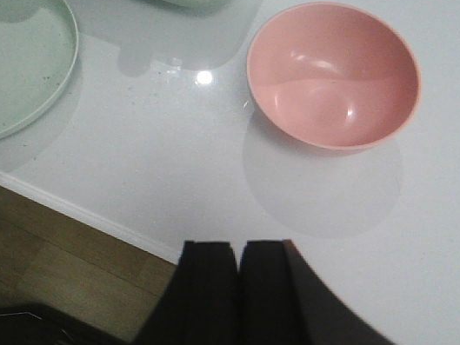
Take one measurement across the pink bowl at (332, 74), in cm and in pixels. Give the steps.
Physical size ≈ 13.4 cm
Edge pixels: (255, 37), (411, 115)
Size in the image = √((411 - 255)² + (115 - 37)²) = 174 px
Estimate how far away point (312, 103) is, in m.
0.37
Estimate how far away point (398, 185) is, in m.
0.36
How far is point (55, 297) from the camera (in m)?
1.03
